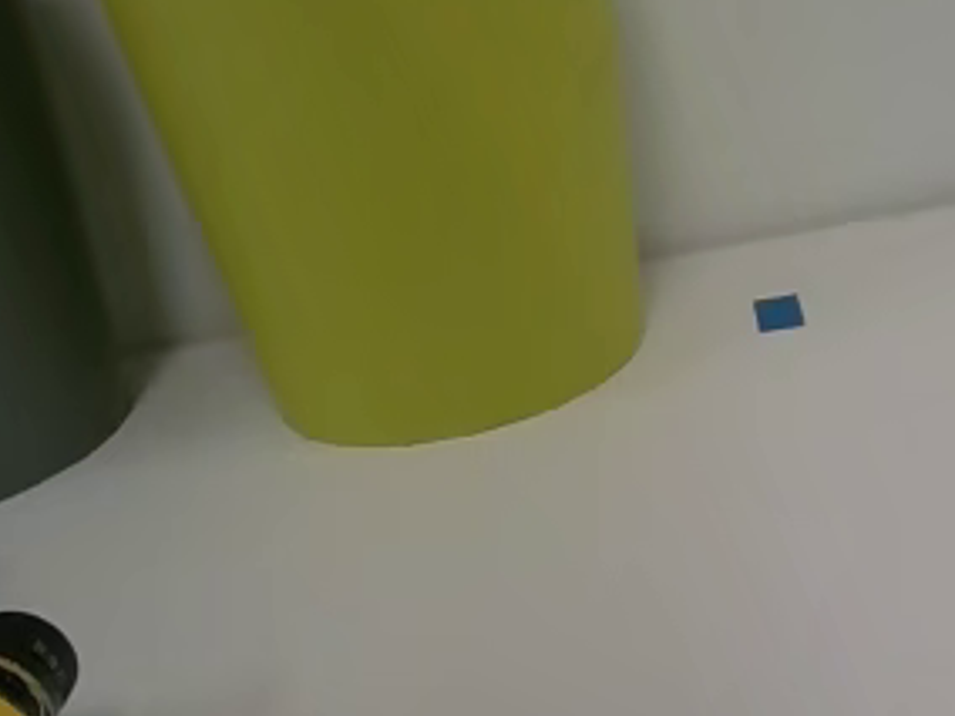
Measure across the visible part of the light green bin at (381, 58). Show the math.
Actual size ≈ 16.6 cm
Edge pixels: (163, 133), (614, 58)
Size in the image = √((614 − 163)² + (133 − 58)²) = 457 px
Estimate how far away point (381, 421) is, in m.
0.50
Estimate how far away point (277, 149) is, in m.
0.45
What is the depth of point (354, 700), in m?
0.35
